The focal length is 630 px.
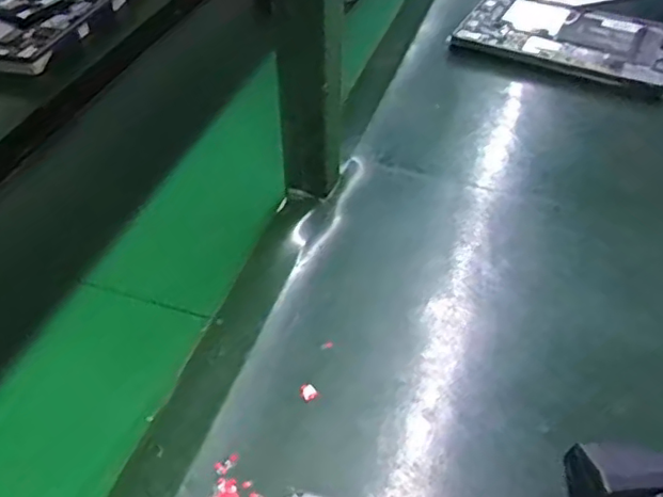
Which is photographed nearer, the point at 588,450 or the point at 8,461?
the point at 588,450

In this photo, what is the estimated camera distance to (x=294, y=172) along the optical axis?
0.58 metres

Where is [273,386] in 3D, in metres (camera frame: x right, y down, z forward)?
(-0.042, 0.101, 0.465)

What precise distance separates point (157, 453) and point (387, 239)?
10.56 inches

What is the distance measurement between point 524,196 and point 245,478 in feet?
1.22

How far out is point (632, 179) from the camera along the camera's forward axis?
641 mm

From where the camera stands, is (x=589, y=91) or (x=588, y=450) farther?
(x=589, y=91)

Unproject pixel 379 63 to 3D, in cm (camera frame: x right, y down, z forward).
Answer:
(6.0, -23.1, 78.9)

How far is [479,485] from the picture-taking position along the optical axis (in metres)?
0.42

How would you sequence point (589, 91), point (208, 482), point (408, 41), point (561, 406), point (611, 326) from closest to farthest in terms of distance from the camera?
point (208, 482)
point (561, 406)
point (611, 326)
point (589, 91)
point (408, 41)

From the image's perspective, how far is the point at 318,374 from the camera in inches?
18.66

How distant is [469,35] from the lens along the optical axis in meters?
0.82

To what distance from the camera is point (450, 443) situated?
0.44 meters

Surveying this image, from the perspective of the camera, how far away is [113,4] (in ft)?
3.02

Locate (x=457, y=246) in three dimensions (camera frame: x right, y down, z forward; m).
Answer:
(0.111, -0.002, 0.569)

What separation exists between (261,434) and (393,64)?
516 millimetres

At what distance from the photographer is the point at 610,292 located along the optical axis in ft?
1.78

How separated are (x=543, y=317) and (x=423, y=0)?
569 millimetres

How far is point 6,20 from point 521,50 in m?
0.70

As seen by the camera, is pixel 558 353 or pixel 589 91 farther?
pixel 589 91

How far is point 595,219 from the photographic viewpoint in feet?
1.95

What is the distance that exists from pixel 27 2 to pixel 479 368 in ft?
2.65

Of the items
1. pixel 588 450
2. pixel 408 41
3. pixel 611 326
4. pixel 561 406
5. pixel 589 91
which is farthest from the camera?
pixel 408 41
